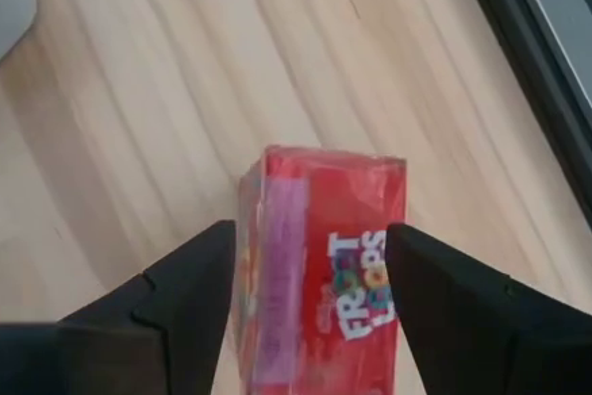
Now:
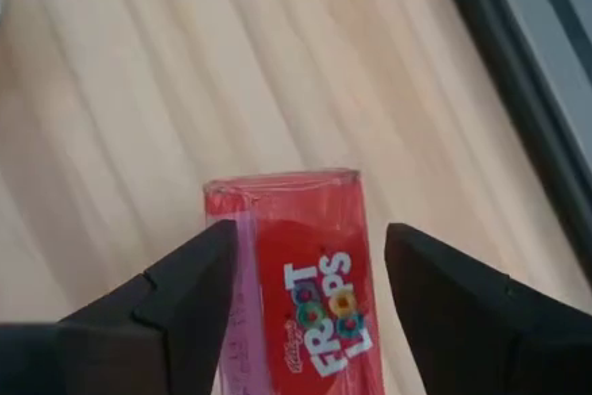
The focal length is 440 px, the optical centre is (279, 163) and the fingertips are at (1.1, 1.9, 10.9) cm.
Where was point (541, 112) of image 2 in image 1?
[562, 98]
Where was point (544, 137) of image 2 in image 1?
[565, 121]
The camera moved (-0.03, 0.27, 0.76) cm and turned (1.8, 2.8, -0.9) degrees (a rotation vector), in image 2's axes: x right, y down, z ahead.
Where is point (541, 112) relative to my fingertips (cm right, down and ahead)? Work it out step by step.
Same point in image 1: (562, 98)
Lens distortion: small
Corrected for the turn = (562, 98) rotated by (-1.8, -2.8, 0.9) degrees = (532, 118)
Parallax in x = 532 - 541 = -9 px, too small to triangulate
Estimated depth: about 26.3 cm
Right of the camera = (x - centre x) * depth / focal length = (541 - 279) * 26.3 / 440 = 15.7 cm
Down from the camera = (y - centre y) * depth / focal length = (112 - 163) * 26.3 / 440 = -3.0 cm
From the fingertips = (right, down, depth) - fingertips = (15.7, -3.0, 26.3) - (1.1, 1.9, 10.9) = (14.6, -4.9, 15.4) cm
Between the fingers? no
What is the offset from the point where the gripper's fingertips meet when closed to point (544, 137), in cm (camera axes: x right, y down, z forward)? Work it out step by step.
Same point in image 1: (565, 121)
Lens distortion: small
Corrected for the turn = (565, 121) rotated by (-1.8, -2.8, 0.9) degrees = (535, 140)
Parallax in x = 535 - 544 = -9 px, too small to triangulate
Estimated depth: about 26.3 cm
Right of the camera: about 16.0 cm
Down from the camera: about -1.6 cm
From the fingertips = (right, down, depth) - fingertips = (16.0, -1.6, 26.3) - (1.1, 1.9, 10.9) = (14.9, -3.5, 15.4) cm
Between the fingers? no
